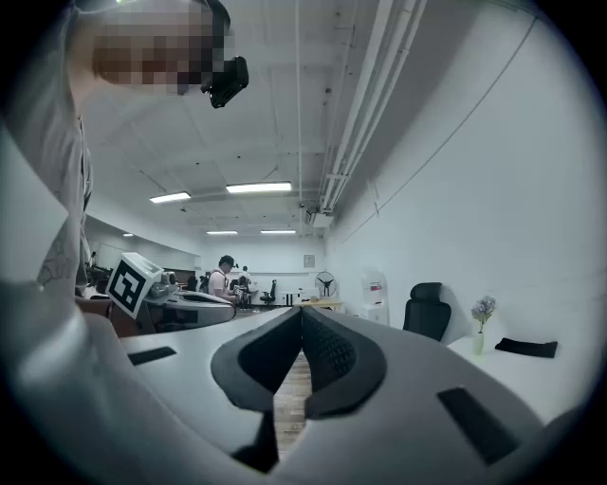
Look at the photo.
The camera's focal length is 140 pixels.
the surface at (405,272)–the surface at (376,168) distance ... 1.49 m
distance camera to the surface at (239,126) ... 2.01 m
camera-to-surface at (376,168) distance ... 1.86 m
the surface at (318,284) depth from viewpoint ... 4.45 m
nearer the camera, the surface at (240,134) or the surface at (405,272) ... The surface at (405,272)
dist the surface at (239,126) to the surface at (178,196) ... 1.92 m
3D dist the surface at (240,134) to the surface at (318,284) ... 4.39 m
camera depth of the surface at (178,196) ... 2.42 m
